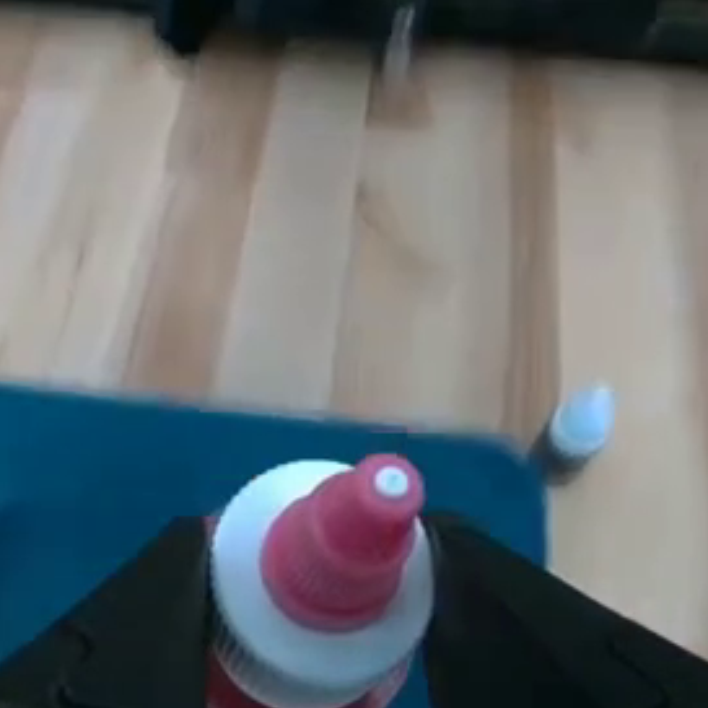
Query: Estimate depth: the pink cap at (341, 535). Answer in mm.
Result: 83
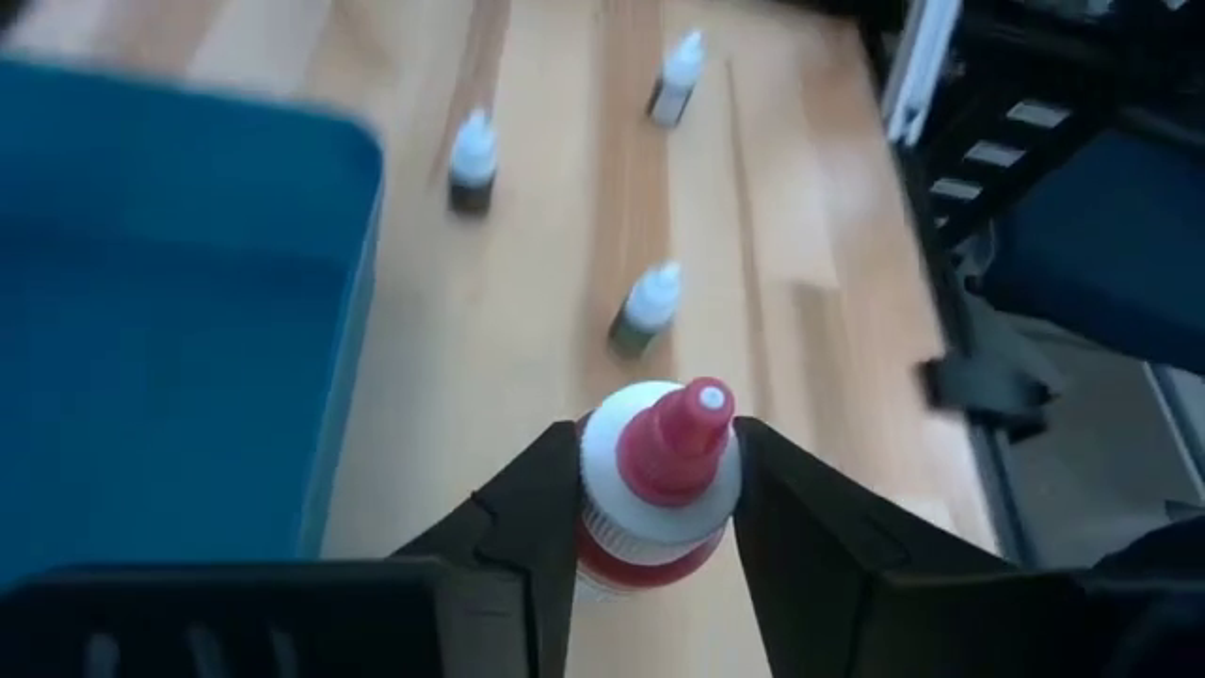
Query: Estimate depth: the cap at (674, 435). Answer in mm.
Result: 83
